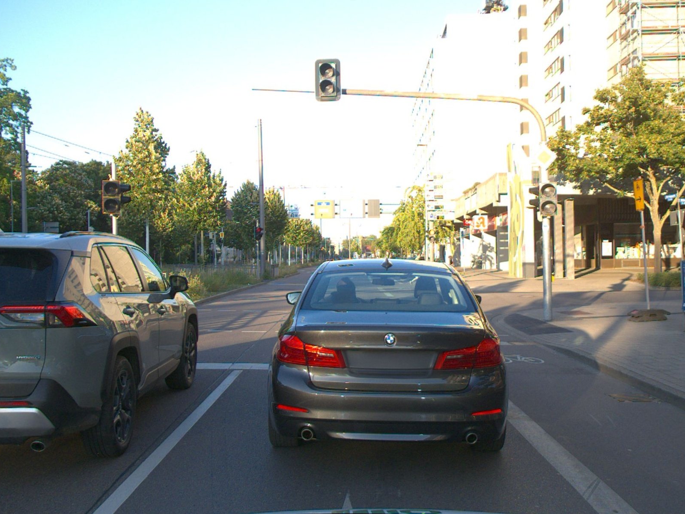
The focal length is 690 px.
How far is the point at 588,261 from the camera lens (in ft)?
165

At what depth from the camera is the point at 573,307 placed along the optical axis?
1929 cm

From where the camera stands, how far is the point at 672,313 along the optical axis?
591 inches

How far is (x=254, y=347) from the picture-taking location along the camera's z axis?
37.9ft

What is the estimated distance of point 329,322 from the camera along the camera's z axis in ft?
15.7

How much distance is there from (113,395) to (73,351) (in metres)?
0.65

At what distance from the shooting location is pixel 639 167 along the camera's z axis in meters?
36.3

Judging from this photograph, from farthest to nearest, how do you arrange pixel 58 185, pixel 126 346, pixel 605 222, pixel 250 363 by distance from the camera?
pixel 58 185 → pixel 605 222 → pixel 250 363 → pixel 126 346

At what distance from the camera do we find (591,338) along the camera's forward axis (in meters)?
12.3

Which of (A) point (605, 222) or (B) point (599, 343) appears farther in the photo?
(A) point (605, 222)

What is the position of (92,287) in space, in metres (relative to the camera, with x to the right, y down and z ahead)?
(-1.77, 0.21, 4.92)

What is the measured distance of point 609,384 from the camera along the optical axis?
8487 mm

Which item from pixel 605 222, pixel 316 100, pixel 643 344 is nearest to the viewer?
pixel 643 344

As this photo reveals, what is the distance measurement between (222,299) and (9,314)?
64.3 ft

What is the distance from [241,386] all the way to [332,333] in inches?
148

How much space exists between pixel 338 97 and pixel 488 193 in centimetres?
3608

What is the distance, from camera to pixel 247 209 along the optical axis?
51.5 m

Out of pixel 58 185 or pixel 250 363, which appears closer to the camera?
pixel 250 363

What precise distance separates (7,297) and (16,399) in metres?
0.61

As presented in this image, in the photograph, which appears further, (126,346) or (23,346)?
(126,346)

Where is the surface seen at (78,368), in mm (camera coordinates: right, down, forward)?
(-1732, 698, 4569)

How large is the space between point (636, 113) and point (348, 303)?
32.7 m

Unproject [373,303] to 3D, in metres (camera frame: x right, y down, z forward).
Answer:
(0.23, 0.32, 4.99)
